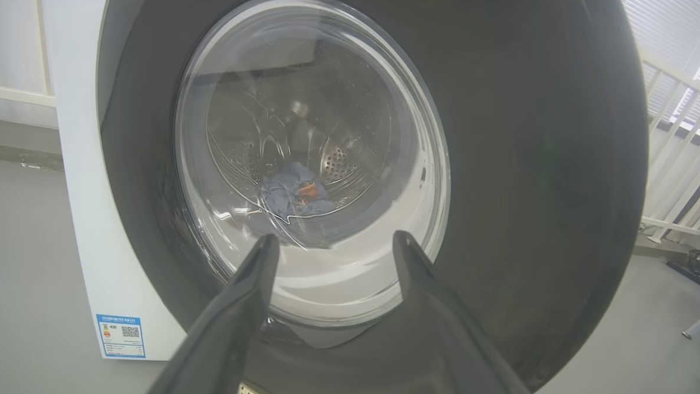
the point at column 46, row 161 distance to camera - 83.9 cm
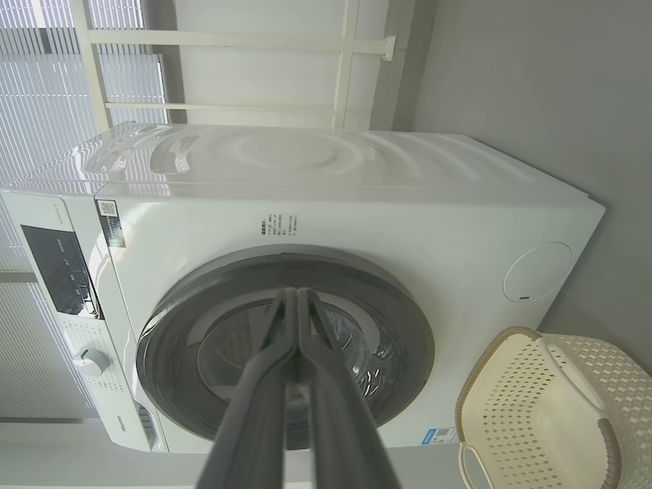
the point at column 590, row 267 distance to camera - 49.4 cm
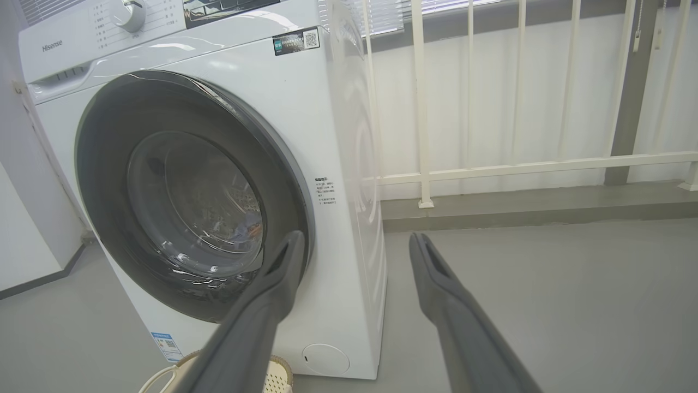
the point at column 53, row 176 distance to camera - 137.3 cm
